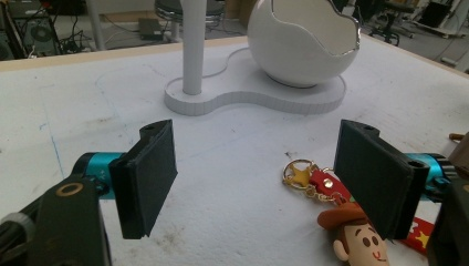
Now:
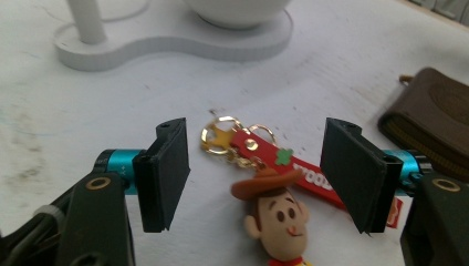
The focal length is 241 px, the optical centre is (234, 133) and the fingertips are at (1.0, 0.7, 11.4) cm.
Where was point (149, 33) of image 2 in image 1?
[231, 88]
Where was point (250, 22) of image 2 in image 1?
[310, 82]
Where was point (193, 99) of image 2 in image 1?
[270, 142]
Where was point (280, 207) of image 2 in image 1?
[365, 235]
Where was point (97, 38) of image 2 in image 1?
[197, 89]
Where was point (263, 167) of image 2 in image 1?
[344, 201]
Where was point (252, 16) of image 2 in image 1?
[311, 77]
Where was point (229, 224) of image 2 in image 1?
[315, 248]
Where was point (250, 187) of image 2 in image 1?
[336, 216]
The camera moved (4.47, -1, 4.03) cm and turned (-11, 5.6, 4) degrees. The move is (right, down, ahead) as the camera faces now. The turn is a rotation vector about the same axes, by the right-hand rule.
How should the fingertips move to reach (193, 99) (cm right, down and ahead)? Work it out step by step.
In image 1: (270, 142)
Lens distortion: small
With the camera's turn undone = (270, 142) rotated by (11, -5.6, -4) degrees = (245, 94)
Shift in x = 245 − 193 = 52 px
Pixels from centre = 245 − 234 = 11 px
Depth = (focal length × move right − pixels from centre × move ahead) / shift = (241 × 4.47 − 11 × 4.03) / 52 = (1077.27 − 44.33) / 52 = 1032.94 / 52 = 19.9 cm
Right of the camera = (x − centre x) × depth / focal length = (193 − 234) × 19.9 / 241 = -3.4 cm
Down from the camera = (y − centre y) × depth / focal length = (99 − 133) × 19.9 / 241 = -2.8 cm
From the fingertips = (right, down, depth) − fingertips = (-3.4, -2.8, 19.9) − (1.0, 0.7, 11.4) = (-4.4, -3.5, 8.5) cm
Between the fingers? no
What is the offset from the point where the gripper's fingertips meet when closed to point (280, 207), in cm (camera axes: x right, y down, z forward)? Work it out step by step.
In image 1: (365, 235)
Lens distortion: small
With the camera's turn undone = (365, 235) rotated by (11, -5.6, -4) degrees = (334, 173)
Shift in x = 334 − 280 = 54 px
Pixels from centre = 334 − 234 = 100 px
Depth = (focal length × move right − pixels from centre × move ahead) / shift = (241 × 4.47 − 100 × 4.03) / 54 = (1077.27 − 403) / 54 = 674.27 / 54 = 12.5 cm
Right of the camera = (x − centre x) × depth / focal length = (280 − 234) × 12.5 / 241 = 2.4 cm
Down from the camera = (y − centre y) × depth / focal length = (207 − 133) × 12.5 / 241 = 3.8 cm
From the fingertips = (right, down, depth) − fingertips = (2.4, 3.8, 12.5) − (1.0, 0.7, 11.4) = (1.4, 3.1, 1.1) cm
Between the fingers? no
